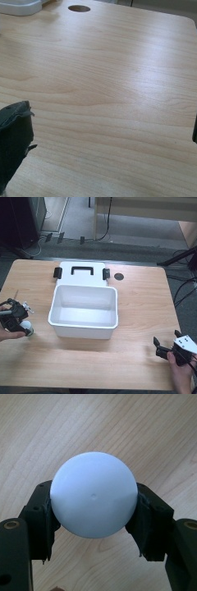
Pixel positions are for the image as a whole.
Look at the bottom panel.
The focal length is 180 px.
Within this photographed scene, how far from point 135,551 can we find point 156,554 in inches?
3.89

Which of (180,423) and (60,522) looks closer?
(60,522)

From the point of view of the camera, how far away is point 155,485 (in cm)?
17.1

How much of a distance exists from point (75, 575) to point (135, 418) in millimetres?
159

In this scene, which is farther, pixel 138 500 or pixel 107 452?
pixel 107 452

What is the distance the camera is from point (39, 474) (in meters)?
0.16

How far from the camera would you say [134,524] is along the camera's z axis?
0.318 ft

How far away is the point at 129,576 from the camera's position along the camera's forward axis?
7.15 inches

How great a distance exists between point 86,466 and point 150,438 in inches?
3.94

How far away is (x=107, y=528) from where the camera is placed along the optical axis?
0.301ft

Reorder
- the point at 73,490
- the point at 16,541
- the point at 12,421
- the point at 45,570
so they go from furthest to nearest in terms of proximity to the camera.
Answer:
the point at 45,570 → the point at 12,421 → the point at 73,490 → the point at 16,541

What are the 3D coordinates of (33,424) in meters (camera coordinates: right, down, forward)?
(-0.059, -0.062, 0.155)

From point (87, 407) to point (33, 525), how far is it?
0.12m

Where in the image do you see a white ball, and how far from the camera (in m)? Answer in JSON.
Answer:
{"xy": [93, 500], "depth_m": 0.088}

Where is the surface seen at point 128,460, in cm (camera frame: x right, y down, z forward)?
(2.6, -2.9, 16.6)

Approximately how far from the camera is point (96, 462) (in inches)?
3.45

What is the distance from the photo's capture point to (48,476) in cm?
16.3

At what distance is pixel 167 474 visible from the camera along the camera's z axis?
0.17 m
